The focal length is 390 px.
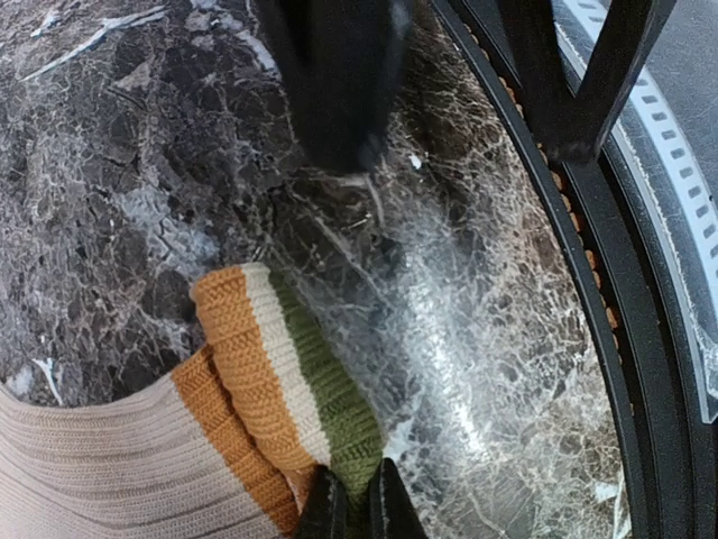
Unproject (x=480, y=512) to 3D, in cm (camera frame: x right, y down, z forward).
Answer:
(4.3, 7.9, 10.4)

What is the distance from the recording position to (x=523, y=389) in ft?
0.371

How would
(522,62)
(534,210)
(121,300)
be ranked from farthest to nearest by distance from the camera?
(534,210)
(121,300)
(522,62)

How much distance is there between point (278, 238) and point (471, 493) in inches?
3.95

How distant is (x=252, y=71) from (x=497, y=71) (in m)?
0.097

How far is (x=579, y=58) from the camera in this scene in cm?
14.2

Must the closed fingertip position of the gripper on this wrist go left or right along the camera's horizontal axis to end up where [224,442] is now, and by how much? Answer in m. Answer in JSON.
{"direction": "left", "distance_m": 0.034}

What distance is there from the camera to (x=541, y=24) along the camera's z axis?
0.227 feet

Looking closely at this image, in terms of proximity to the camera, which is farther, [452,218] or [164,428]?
[452,218]

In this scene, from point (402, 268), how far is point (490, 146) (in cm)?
5.8

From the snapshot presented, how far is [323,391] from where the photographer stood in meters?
0.082

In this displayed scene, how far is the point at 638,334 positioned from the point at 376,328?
11.0 centimetres

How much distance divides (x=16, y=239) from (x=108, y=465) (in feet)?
0.272

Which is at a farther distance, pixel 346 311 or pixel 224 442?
pixel 346 311

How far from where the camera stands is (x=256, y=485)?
87 mm

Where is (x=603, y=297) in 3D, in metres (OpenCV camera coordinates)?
(0.101, 0.010, 0.130)

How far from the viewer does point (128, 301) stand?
10.2cm

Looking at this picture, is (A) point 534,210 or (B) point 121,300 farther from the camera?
(A) point 534,210

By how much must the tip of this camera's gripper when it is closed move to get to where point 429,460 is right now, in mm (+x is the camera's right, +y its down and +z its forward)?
(22, 3, 13)

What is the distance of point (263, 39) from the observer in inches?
4.90

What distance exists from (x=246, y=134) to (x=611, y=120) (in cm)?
10.4

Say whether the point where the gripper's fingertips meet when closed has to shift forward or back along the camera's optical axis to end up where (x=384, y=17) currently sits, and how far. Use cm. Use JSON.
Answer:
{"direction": "back", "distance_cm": 5.6}

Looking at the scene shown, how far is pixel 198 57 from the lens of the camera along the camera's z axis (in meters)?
0.120

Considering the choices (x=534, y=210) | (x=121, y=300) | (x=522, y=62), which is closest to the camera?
(x=522, y=62)

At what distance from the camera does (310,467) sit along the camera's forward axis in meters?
0.079

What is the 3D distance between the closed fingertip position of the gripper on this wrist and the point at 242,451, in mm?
31

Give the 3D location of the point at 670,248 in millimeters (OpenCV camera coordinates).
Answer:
(141, -10, 129)
